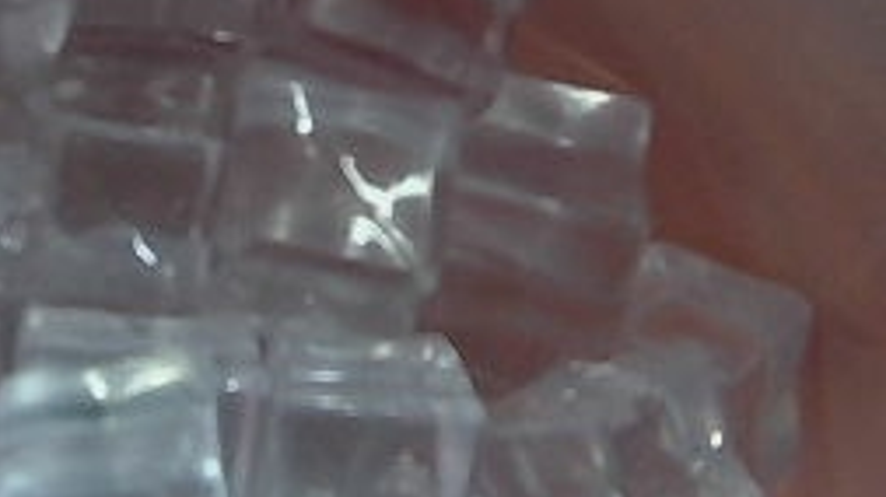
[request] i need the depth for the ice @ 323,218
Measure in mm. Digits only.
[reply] 165
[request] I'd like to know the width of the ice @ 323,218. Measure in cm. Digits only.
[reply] 2.3
